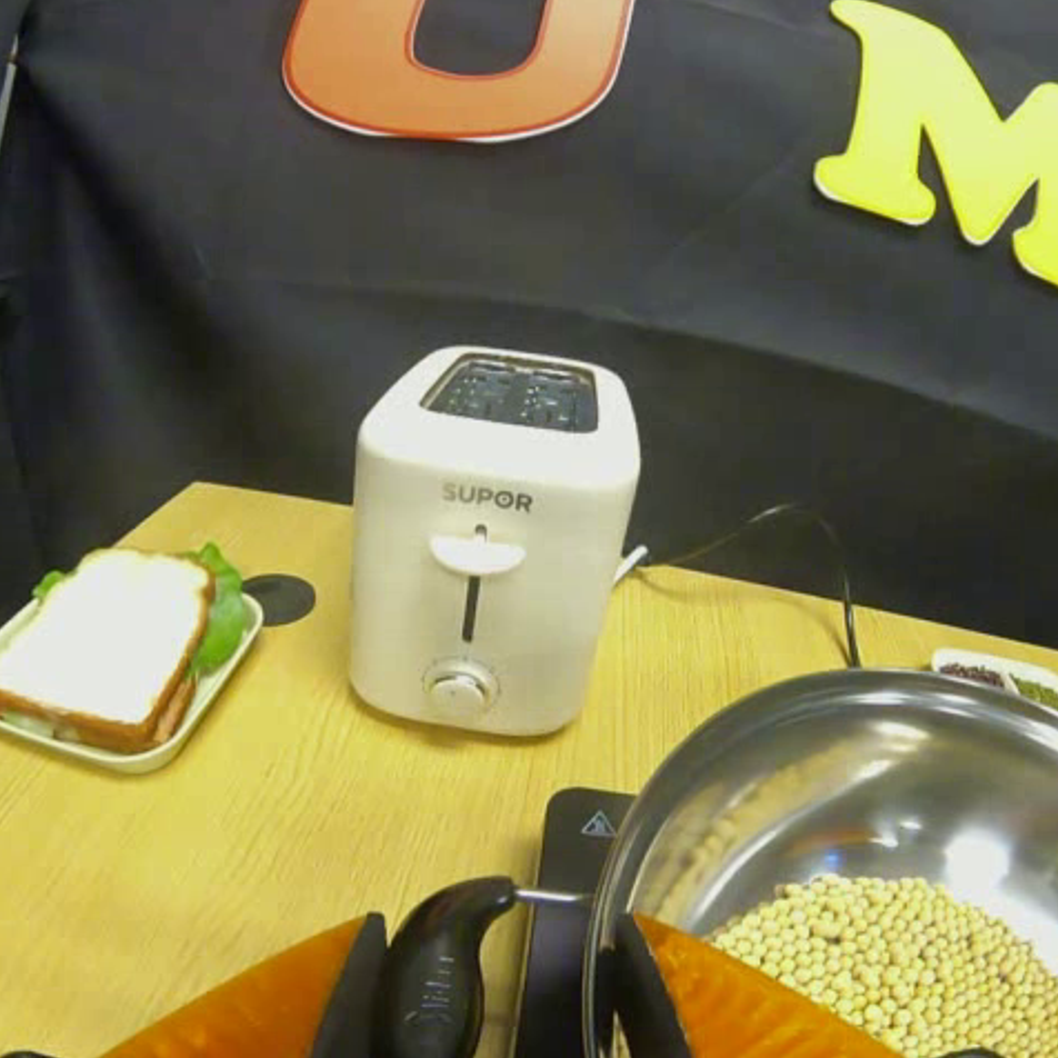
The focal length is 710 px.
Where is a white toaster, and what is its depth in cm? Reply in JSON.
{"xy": [492, 492], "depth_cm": 26.2}
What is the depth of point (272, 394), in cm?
54.2
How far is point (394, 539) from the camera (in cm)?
27.8
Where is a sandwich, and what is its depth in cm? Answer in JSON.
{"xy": [136, 621], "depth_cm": 29.9}
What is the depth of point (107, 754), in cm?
26.5
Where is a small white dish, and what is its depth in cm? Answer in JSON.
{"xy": [18, 725], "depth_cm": 26.0}
